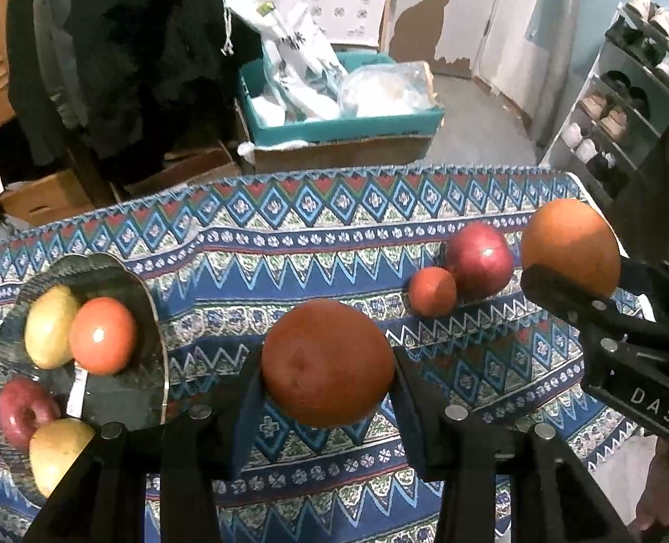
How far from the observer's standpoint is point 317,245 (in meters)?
0.298

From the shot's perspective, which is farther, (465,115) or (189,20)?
(465,115)

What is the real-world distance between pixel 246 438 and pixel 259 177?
28.6cm

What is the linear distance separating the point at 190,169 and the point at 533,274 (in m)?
0.716

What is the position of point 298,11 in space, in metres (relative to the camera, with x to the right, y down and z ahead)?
(-0.062, -0.484, 0.426)

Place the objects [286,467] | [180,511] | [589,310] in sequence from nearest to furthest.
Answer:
1. [180,511]
2. [589,310]
3. [286,467]

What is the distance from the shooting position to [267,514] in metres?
0.160

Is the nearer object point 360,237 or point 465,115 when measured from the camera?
point 360,237

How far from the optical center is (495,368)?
0.261 m

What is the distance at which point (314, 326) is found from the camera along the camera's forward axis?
9.9cm

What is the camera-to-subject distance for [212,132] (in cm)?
68.1

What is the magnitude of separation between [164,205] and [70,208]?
1.989 feet

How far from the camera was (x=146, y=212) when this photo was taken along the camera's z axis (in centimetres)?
28.9

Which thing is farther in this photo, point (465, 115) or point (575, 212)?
point (465, 115)

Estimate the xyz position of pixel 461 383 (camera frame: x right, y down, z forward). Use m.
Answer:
(0.115, 0.100, 0.251)

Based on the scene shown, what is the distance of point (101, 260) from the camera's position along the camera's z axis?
0.711 ft

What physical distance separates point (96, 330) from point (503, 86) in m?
1.988

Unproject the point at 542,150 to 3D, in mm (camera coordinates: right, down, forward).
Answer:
(1008, -582, 1175)

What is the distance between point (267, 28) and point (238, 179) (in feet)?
0.906

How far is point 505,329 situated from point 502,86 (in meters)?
1.750

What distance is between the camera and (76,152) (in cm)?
51.6

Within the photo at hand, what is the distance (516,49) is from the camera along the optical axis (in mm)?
1149

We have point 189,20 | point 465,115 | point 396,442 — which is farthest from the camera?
point 465,115
